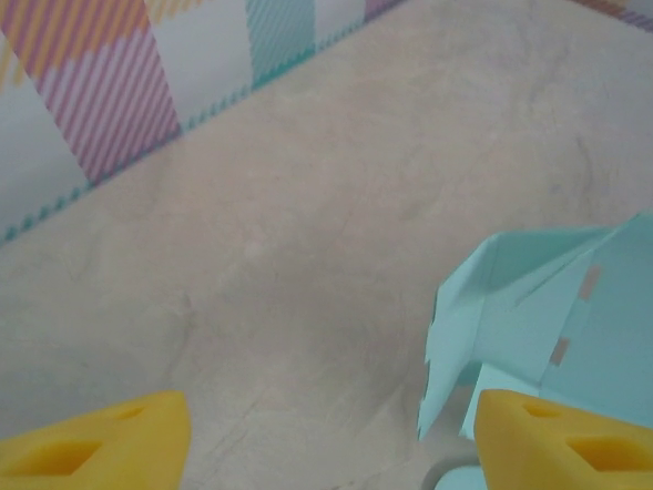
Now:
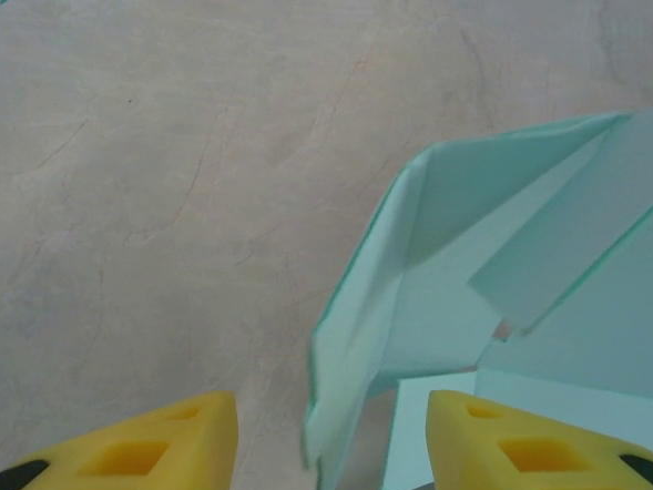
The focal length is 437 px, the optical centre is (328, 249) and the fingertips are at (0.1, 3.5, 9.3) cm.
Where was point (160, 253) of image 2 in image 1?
[315, 268]
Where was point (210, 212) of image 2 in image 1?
[353, 246]
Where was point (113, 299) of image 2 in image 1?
[281, 292]
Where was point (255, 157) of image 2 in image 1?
[390, 215]
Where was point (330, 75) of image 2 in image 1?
[457, 163]
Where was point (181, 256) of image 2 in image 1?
[328, 273]
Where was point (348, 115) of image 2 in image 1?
[466, 194]
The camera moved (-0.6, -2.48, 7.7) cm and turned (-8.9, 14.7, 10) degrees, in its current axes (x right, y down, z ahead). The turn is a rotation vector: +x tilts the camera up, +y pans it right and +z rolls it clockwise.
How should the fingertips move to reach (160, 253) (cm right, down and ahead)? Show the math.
Same point in image 1: (315, 268)
Lens distortion: small
Without the rotation = (315, 268) rotated by (8.9, -14.7, -10) degrees = (197, 211)
Shift in y = 211 − 253 = -42 px
Pixels from centre = 211 − 249 = -38 px
Depth = (focal length × move down − pixels from centre × move ahead) ÷ shift = (437 × (-2.48) − (-38) × 7.7) ÷ (-42) = (-1083.76 − (-292.6)) ÷ (-42) = -791.16 ÷ (-42) = 18.8 cm
Right of the camera = (x − centre x) × depth ÷ focal length = (160 − 328) × 18.8 ÷ 437 = -7.2 cm
Down from the camera = (y − centre y) × depth ÷ focal length = (253 − 249) × 18.8 ÷ 437 = 0.2 cm
From the fingertips = (right, down, depth) − fingertips = (-7.2, 0.2, 18.8) − (0.1, 3.5, 9.3) = (-7.3, -3.3, 9.5) cm
Between the fingers? no
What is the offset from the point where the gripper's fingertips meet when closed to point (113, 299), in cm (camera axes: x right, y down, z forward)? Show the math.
Same point in image 1: (281, 292)
Lens distortion: small
Without the rotation = (281, 292) rotated by (8.9, -14.7, -10) degrees = (165, 243)
Shift in y = 243 − 299 = -56 px
Pixels from centre = 243 − 249 = -6 px
Depth = (focal length × move down − pixels from centre × move ahead) ÷ shift = (437 × (-2.48) − (-6) × 7.7) ÷ (-56) = (-1083.76 − (-46.2)) ÷ (-56) = -1037.56 ÷ (-56) = 18.5 cm
Right of the camera = (x − centre x) × depth ÷ focal length = (113 − 328) × 18.5 ÷ 437 = -9.1 cm
Down from the camera = (y − centre y) × depth ÷ focal length = (299 − 249) × 18.5 ÷ 437 = 2.1 cm
From the fingertips = (right, down, depth) − fingertips = (-9.1, 2.1, 18.5) − (0.1, 3.5, 9.3) = (-9.2, -1.4, 9.2) cm
Between the fingers? no
